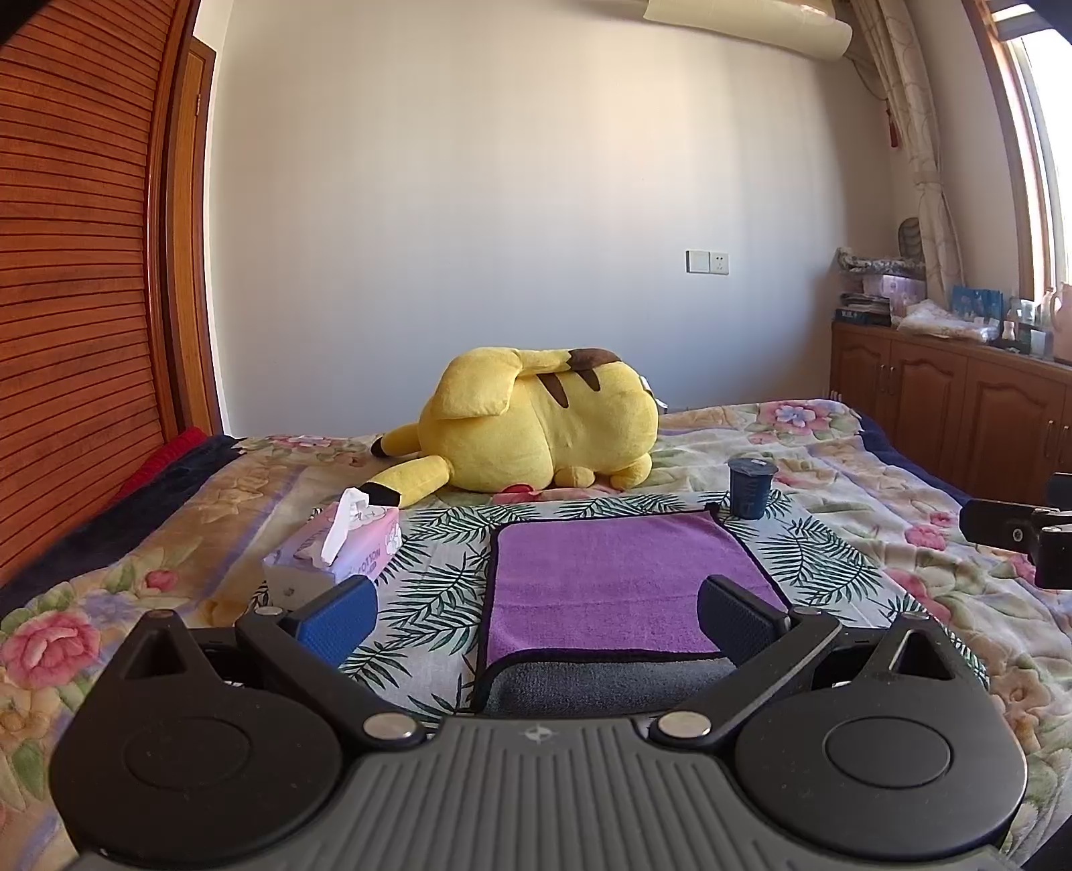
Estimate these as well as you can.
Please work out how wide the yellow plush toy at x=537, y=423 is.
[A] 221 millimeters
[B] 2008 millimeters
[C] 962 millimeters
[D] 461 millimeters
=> A
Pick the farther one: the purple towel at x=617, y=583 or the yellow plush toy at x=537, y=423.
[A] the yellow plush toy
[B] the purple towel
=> A
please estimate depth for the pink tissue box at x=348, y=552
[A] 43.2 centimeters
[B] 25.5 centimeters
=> A
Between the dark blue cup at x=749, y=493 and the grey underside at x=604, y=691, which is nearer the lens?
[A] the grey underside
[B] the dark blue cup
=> A
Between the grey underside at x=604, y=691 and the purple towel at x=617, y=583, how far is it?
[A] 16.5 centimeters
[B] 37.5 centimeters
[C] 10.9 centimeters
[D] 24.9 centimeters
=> A
